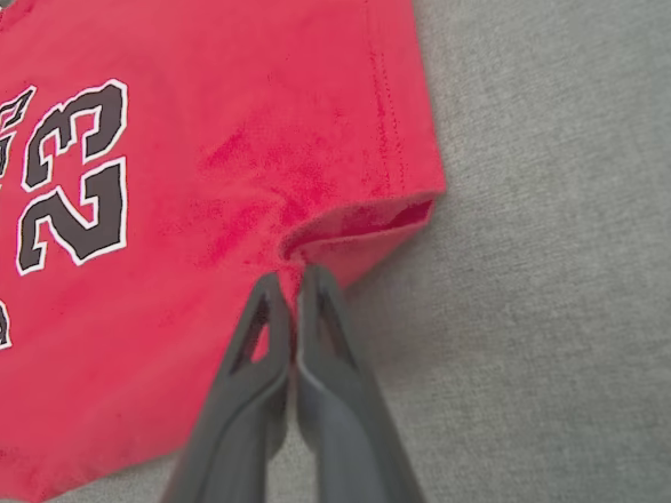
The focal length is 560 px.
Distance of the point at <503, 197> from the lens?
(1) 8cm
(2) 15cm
(2) 15cm

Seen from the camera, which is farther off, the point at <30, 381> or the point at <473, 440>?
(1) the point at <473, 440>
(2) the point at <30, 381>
(2) the point at <30, 381>

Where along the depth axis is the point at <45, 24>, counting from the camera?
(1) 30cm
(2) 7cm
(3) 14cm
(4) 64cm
(1) 30cm

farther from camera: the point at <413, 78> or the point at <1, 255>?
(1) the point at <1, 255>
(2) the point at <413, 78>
(1) the point at <1, 255>

